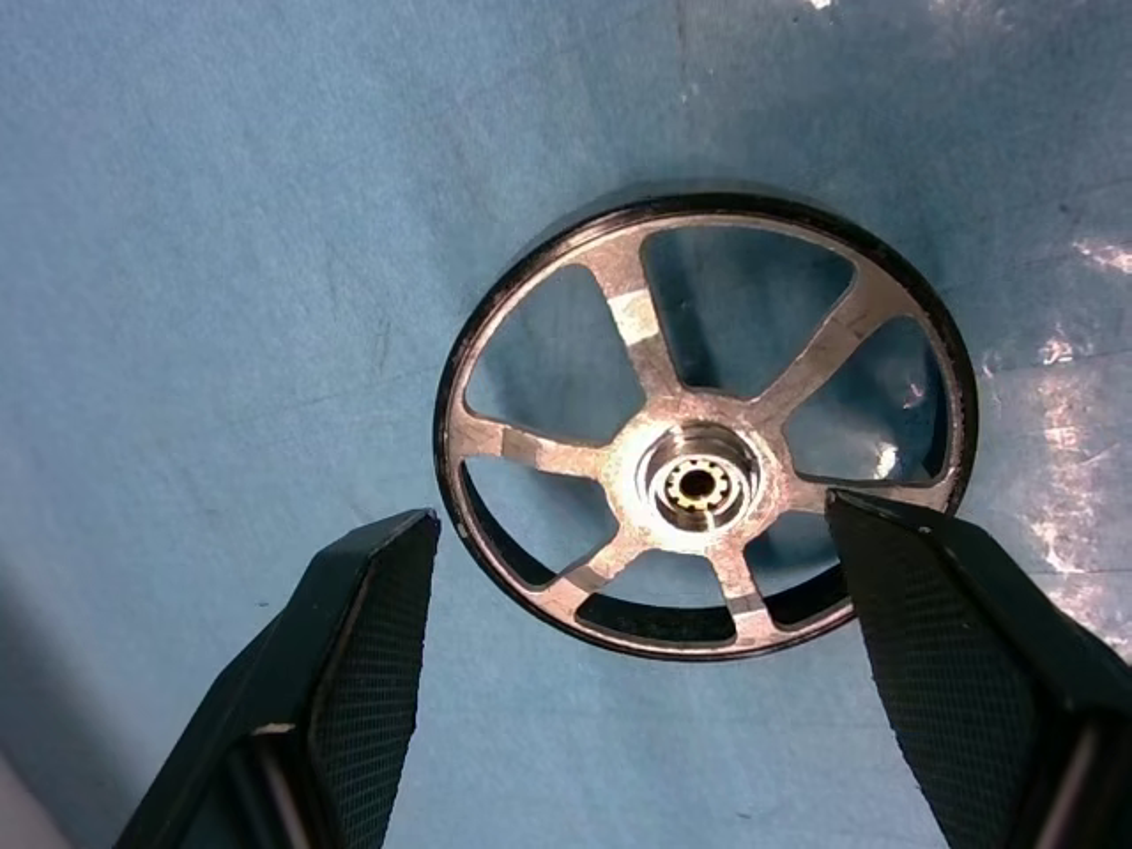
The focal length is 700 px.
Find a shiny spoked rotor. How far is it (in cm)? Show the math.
Location: (697, 473)
Opposite edges: (523, 605), (876, 240)
Size in the image = sqrt((876 - 523)**2 + (605 - 240)**2) = 508 px
Actual size ~ 8.6 cm
Depth = focal length * actual size / size in the image = 700 * 8.6 / 508 = 11.9 cm
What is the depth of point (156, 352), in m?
0.183
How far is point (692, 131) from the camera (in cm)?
11.1
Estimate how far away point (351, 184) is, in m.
0.138
